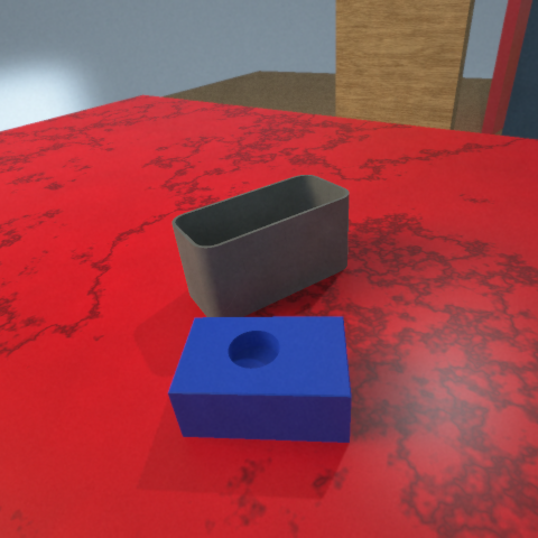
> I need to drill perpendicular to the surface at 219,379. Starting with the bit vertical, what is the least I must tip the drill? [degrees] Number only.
0
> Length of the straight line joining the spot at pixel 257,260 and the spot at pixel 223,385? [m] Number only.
0.084
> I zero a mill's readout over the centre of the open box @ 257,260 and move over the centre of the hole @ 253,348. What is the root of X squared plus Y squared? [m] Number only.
0.096
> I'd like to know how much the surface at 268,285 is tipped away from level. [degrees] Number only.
90
